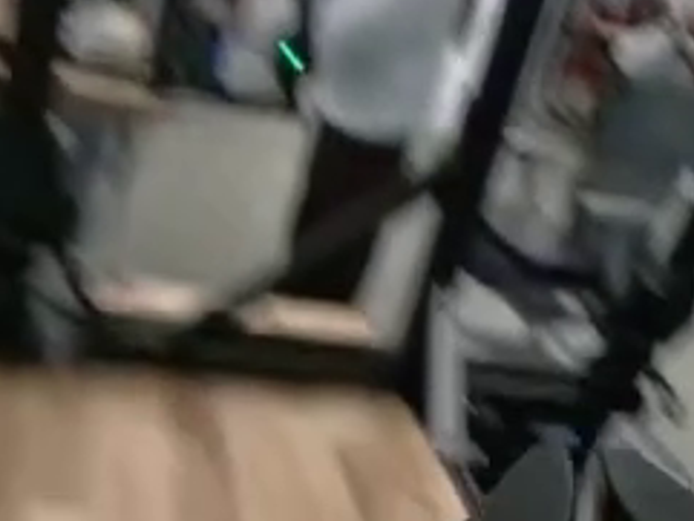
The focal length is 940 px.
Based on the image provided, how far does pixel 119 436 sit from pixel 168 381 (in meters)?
0.105

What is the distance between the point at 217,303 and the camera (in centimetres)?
86.2

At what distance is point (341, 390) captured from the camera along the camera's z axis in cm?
89.4

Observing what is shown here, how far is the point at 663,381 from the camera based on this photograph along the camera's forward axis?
0.963 meters

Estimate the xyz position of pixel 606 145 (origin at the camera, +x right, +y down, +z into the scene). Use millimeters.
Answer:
(834, -371, 2934)

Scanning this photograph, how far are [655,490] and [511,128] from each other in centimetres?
71.9

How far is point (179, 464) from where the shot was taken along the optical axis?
0.719 metres

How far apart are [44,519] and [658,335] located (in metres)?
0.572

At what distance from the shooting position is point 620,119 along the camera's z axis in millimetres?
2897

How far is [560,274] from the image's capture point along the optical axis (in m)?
2.567

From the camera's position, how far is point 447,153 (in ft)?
2.670

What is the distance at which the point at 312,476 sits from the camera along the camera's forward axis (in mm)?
745

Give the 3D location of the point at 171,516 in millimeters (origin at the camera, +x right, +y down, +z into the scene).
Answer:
(-117, 176, 656)

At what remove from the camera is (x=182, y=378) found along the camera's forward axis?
84.4 cm

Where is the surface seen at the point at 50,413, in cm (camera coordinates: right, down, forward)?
(-21.9, 11.7, 74.3)

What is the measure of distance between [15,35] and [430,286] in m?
0.387

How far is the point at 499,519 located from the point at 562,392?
0.902m
